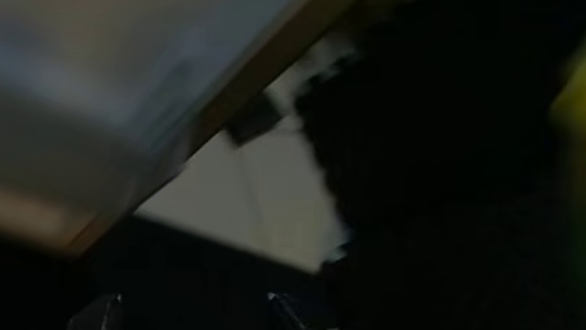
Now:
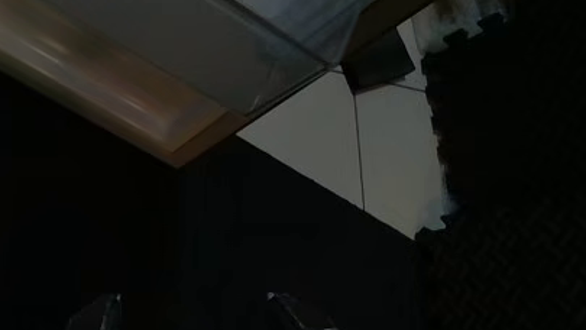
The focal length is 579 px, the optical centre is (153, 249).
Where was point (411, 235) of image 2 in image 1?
[314, 270]
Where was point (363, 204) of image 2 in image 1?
[265, 252]
